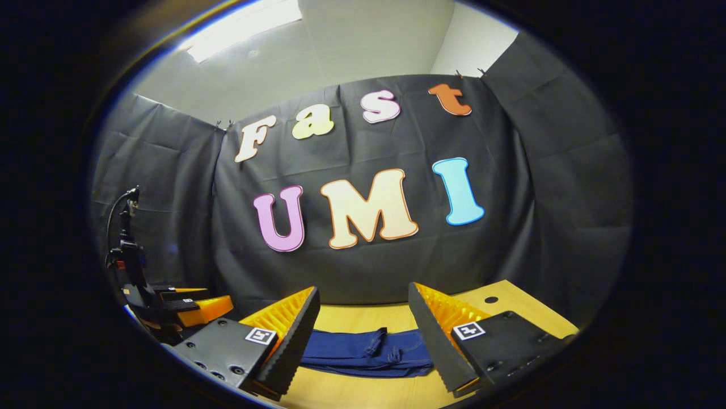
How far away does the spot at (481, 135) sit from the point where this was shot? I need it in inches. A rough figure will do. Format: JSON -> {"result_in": 26}
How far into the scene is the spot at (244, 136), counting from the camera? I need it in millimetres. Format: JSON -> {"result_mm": 864}
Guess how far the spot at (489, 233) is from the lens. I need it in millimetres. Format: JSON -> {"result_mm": 633}
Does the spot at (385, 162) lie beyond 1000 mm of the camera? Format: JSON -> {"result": false}
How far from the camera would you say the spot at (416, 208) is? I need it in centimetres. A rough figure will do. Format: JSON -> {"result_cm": 70}
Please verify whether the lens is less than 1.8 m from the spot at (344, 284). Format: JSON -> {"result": true}
